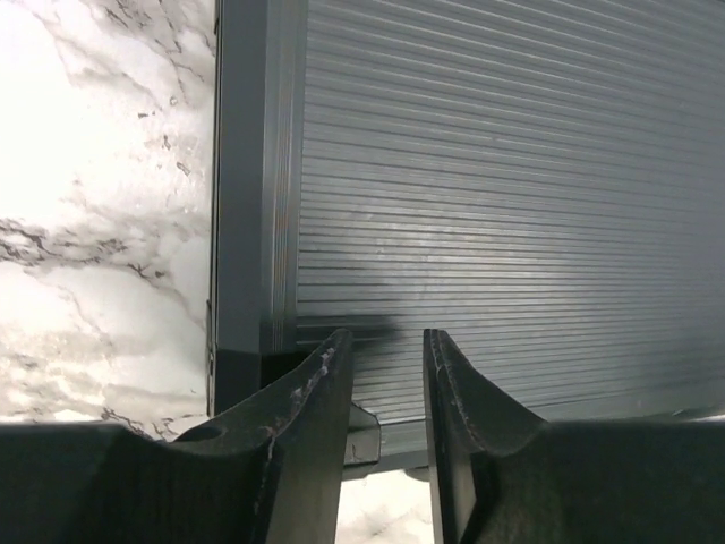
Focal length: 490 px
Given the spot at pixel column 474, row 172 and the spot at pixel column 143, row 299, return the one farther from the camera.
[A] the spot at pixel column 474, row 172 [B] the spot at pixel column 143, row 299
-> [B]
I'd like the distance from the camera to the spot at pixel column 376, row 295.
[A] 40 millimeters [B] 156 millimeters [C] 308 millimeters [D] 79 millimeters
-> [B]
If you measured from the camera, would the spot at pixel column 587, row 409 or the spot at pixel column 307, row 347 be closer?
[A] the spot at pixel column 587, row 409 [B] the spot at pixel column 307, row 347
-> [B]
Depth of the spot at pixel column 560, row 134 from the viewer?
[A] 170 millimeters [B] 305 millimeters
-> [A]
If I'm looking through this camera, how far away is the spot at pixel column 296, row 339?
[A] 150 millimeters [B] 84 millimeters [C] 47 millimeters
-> [A]
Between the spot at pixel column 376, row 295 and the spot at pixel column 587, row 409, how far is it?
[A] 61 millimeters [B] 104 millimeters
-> [B]
